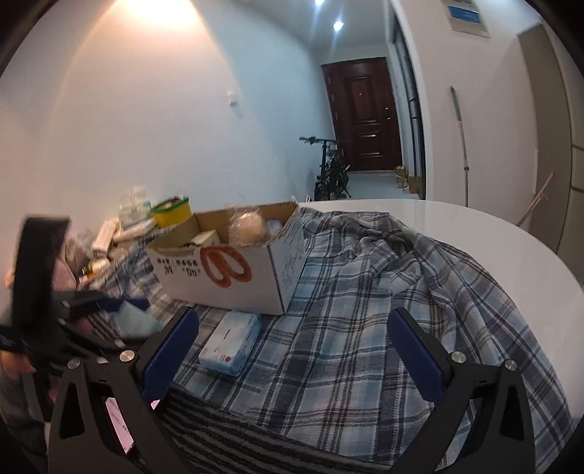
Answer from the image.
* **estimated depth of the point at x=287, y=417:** 141mm
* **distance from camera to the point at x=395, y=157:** 3500mm
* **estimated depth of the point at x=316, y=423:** 130mm
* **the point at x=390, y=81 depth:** 2820mm
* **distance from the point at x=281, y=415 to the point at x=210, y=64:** 1635mm
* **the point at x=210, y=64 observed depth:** 1020mm
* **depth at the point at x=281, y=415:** 142mm
